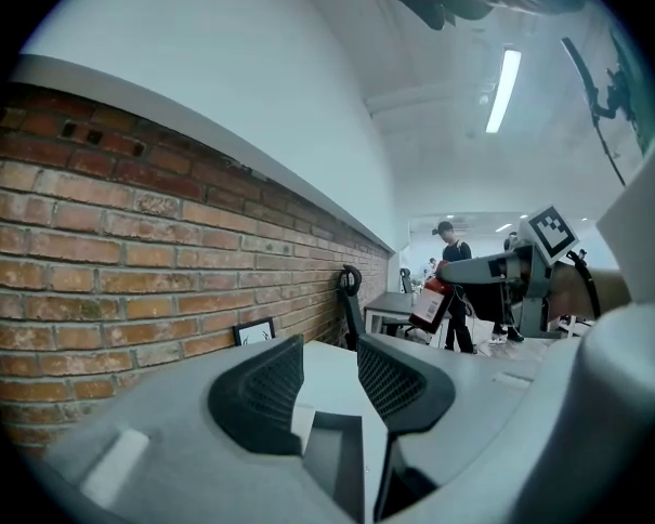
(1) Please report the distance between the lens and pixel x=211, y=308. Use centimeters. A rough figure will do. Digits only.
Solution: 39
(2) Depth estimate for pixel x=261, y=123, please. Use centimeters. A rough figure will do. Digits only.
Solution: 34
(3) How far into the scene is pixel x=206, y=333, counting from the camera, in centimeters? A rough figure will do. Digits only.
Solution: 37
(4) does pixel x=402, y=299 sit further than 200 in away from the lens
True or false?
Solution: false
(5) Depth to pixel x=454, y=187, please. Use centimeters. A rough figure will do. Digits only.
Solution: 232
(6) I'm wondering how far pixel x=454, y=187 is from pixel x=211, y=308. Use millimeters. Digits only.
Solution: 3539
